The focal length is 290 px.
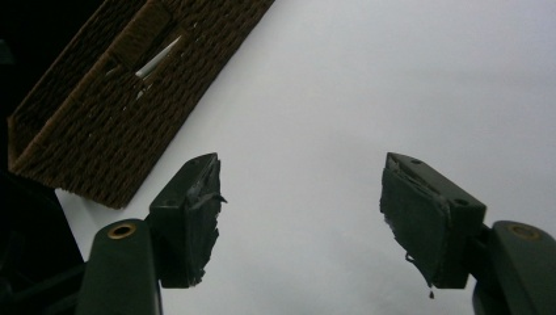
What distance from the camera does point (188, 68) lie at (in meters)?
0.360

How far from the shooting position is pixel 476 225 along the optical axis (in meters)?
0.068

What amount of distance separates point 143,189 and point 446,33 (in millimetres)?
360

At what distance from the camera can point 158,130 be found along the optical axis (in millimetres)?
359

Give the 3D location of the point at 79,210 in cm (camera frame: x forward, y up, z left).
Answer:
(42.2, -8.0, 29.5)

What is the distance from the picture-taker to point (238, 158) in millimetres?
291

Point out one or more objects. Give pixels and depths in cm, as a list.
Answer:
- basket [130, 99]: 32.6 cm

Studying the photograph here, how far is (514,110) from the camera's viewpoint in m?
0.175

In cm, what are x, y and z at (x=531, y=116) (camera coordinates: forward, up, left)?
(16.9, 2.4, -15.2)

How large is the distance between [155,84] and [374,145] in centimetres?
26.4

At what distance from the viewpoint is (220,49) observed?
1.251 feet

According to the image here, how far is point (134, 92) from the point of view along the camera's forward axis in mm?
326

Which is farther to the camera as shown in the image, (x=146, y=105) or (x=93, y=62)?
(x=93, y=62)

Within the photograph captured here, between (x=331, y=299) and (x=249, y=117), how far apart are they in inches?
7.79

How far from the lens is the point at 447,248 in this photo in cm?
7.0

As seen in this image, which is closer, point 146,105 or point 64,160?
point 64,160

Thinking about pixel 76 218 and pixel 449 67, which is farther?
pixel 76 218

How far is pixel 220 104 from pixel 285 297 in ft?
0.781
